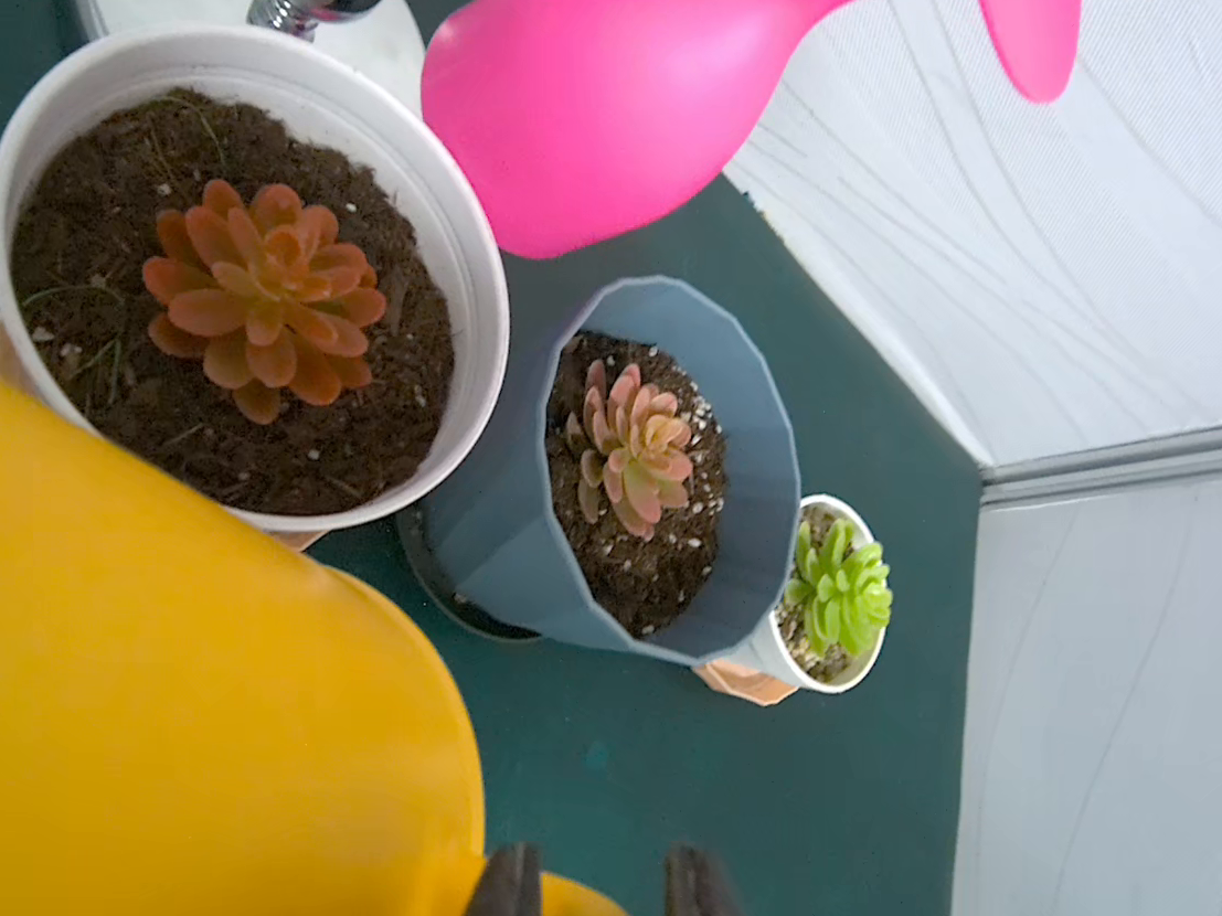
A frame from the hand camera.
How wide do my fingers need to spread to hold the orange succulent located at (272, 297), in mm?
Around 58 mm.

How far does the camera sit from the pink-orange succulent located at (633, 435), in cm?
Around 28.7 cm.

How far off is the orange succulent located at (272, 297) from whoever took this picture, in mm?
Around 201 mm.

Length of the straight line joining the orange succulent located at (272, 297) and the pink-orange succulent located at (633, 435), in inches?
Around 5.4 in.

